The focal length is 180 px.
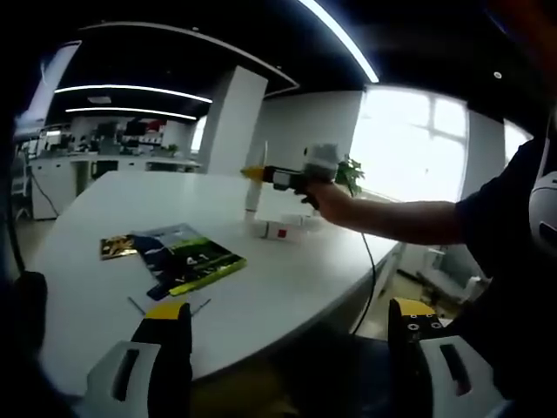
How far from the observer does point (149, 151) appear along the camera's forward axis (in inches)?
145.25

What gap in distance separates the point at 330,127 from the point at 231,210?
112.64 inches

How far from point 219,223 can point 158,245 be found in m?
0.160

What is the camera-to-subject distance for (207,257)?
0.230m

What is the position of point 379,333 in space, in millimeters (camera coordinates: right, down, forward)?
(697, 868, 1070)

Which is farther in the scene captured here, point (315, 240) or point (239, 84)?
point (239, 84)

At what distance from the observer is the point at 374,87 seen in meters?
2.144

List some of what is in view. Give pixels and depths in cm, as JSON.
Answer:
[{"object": "white table", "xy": [287, 287], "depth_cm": 21.6}]

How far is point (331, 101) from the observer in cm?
269.6

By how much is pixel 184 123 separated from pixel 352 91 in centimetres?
482.3

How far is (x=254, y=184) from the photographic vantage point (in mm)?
374

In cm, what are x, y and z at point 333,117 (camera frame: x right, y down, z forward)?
(78.8, -169.1, 269.8)

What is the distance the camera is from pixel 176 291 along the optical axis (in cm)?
15.2

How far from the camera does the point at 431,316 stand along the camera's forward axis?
66 millimetres

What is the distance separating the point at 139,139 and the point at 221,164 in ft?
10.905

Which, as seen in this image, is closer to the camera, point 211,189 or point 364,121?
point 211,189

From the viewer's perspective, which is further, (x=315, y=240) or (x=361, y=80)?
(x=361, y=80)

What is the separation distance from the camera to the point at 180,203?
0.430 metres
